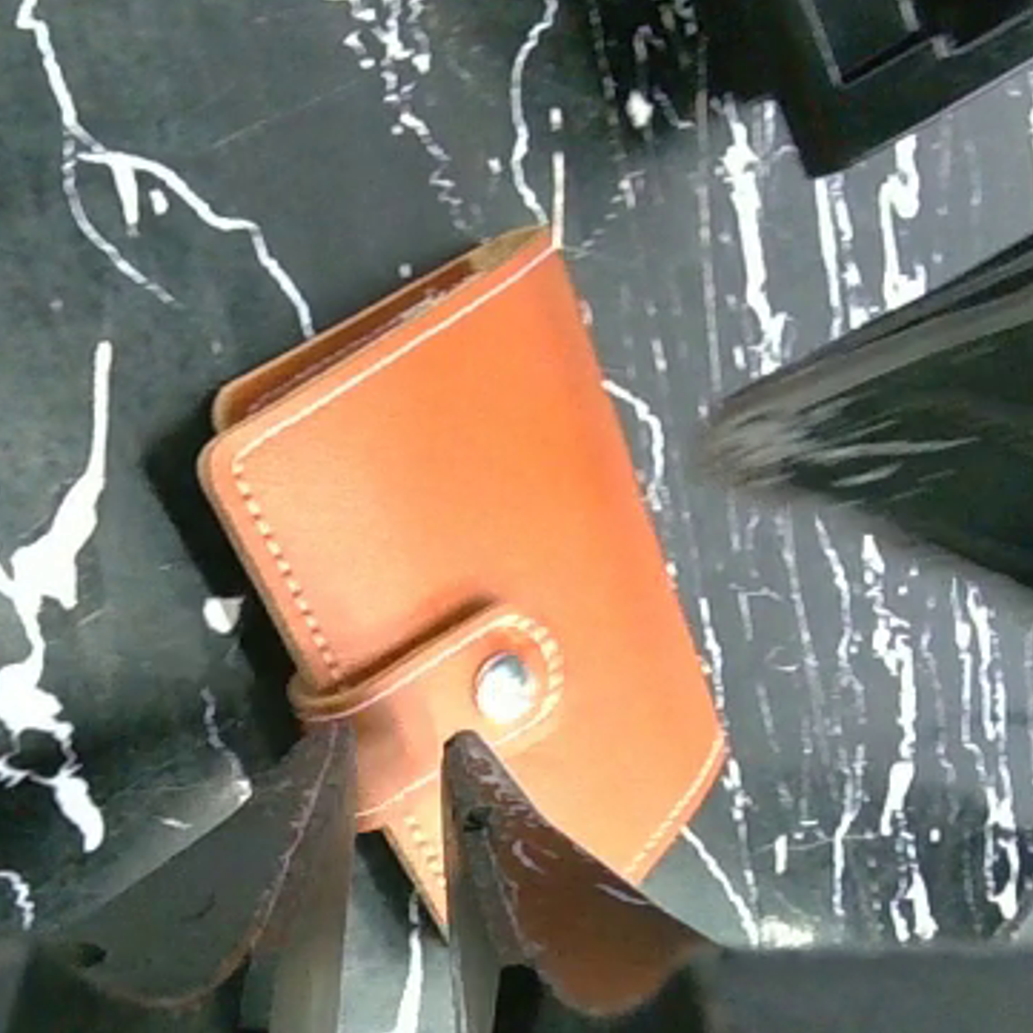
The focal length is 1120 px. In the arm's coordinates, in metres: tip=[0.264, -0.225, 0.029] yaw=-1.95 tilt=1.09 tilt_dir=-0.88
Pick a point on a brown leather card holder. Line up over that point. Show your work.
Brown leather card holder: at (419, 482)
Going straight down, the gripper lands at: (370, 756)
Offset right in the image: about 0.006 m
Offset up in the image: about 0.038 m
Image right, in the arm's axes = (cos(yaw), sin(yaw)) = (cos(-1.95), sin(-1.95)) = (-0.370, -0.929)
Image up, in the arm's axes = (-sin(yaw), cos(yaw)) = (0.929, -0.370)
Move = offset right * image right + offset up * image up = 0.006 * (-0.370, -0.929) + 0.038 * (0.929, -0.370) = (0.033, -0.020) m
New position = tip + move = (0.264, -0.225) + (0.033, -0.020) = (0.297, -0.245) m
Distance to move = sqrt(0.033^2 + (-0.020)^2) = 0.039 m
Lined up already (within 0.02 m)? 0.039 >= 0.02, so no
